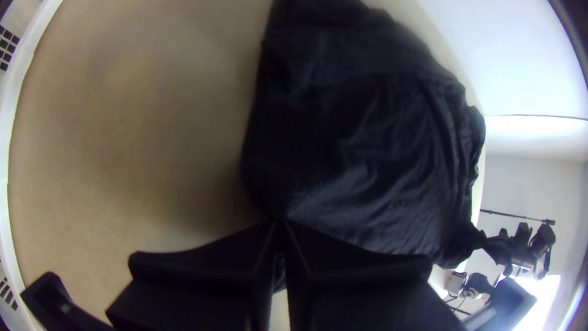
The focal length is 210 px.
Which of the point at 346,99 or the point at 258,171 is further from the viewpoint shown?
the point at 346,99

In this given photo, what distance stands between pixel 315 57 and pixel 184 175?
13.4 cm

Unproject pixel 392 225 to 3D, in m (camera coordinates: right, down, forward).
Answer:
(0.143, 0.070, 0.233)

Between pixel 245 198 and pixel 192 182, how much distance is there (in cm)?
4.0

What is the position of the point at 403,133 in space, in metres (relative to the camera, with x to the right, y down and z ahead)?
(0.159, -0.045, 0.233)

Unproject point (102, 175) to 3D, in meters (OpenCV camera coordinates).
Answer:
(-0.113, 0.004, 0.101)

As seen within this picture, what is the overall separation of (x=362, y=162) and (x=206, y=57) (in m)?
0.17

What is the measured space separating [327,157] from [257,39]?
11.2 cm

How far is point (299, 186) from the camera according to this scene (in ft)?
0.51

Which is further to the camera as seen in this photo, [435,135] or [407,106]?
[435,135]

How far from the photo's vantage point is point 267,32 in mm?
144

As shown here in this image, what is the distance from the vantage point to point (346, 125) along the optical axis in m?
0.18

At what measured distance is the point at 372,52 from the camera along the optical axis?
7.53 inches

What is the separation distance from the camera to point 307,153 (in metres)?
0.17

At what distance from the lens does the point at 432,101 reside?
26.9cm

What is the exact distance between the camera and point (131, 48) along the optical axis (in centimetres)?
10.0

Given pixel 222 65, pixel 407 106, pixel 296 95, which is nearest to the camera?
pixel 222 65

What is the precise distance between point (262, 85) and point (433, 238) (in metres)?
0.40

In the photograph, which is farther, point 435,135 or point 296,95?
point 435,135

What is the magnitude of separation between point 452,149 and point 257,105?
0.41 metres

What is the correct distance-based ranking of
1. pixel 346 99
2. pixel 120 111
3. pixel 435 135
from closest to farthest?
pixel 120 111
pixel 346 99
pixel 435 135

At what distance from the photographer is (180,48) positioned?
0.383 ft

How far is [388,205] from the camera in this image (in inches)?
8.80
